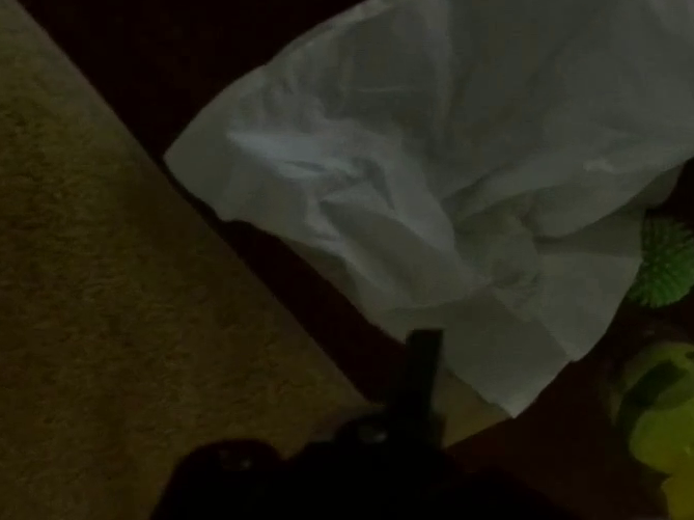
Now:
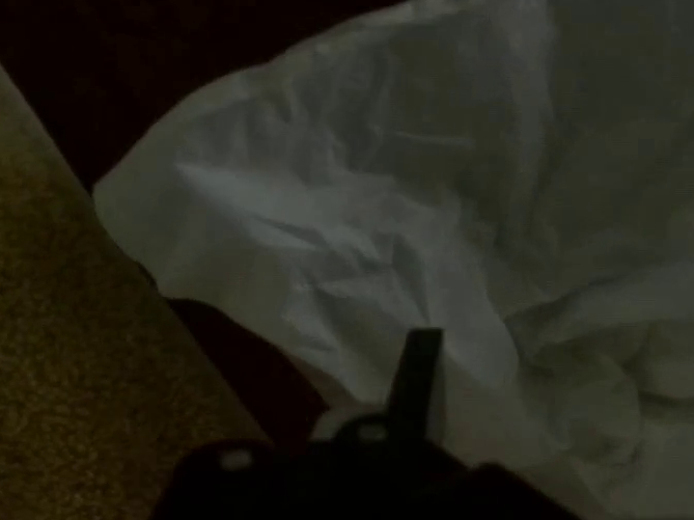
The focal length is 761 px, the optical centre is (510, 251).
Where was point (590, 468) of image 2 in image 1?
[508, 292]
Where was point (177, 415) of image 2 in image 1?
[228, 300]
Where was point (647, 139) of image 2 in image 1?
[520, 70]
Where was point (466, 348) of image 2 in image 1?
[419, 225]
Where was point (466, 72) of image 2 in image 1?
[398, 43]
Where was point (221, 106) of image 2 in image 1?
[248, 92]
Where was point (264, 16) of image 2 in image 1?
[258, 23]
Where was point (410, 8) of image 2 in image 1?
[359, 9]
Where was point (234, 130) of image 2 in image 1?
[258, 106]
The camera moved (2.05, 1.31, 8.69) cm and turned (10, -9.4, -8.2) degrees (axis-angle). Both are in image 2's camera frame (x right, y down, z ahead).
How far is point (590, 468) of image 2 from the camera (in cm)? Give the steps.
Same point in image 1: (508, 292)
Lens distortion: small
With the camera's turn undone = (508, 292) rotated by (-10, 9.4, 8.2) degrees = (619, 438)
Parallax in y = 438 − 468 = -30 px
Pixels from centre = 438 − 251 = 187 px
Depth = (focal length × move down − pixels from centre × move ahead) / parallax = (761 × 1.31 − 187 × 8.69) / (-30) = (996.91 − 1625.03) / (-30) = -628.12 / (-30) = 20.9 cm
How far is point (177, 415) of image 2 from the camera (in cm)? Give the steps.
Same point in image 1: (228, 300)
Lens distortion: small
With the camera's turn undone = (228, 300) rotated by (-10, 9.4, 8.2) degrees = (345, 399)
Parallax in x = 345 − 177 = 168 px
Pixels from centre = 345 − 510 = -165 px
Depth = (focal length × move right − pixels from centre × move ahead) / parallax = (761 × 2.05 − (-165) × 8.69) / 168 = (1560.05 − (-1433.85)) / 168 = 2993.9 / 168 = 17.8 cm
